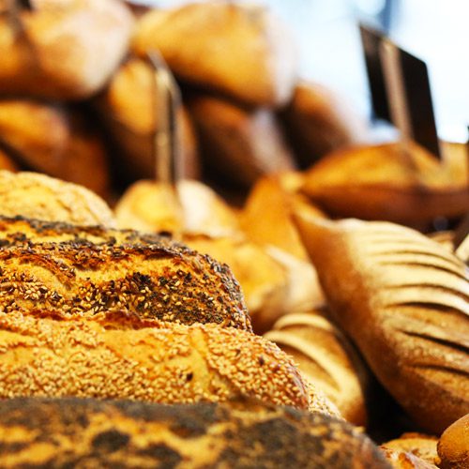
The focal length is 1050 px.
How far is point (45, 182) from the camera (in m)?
1.040
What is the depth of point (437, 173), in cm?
138.9
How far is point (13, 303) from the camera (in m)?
0.844
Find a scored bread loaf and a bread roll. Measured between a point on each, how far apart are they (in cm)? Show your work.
Scored bread loaf: pixel (223, 49), depth ≈ 148.3 cm
Bread roll: pixel (170, 218), depth ≈ 136.6 cm
Gap in the image plane ≈ 25.1 cm
Depth gap = 148.3 - 136.6 = 11.7 cm
Total distance = √(gap in the image plane² + depth gap²) = √(25.1² + 11.7²) = 27.7 cm
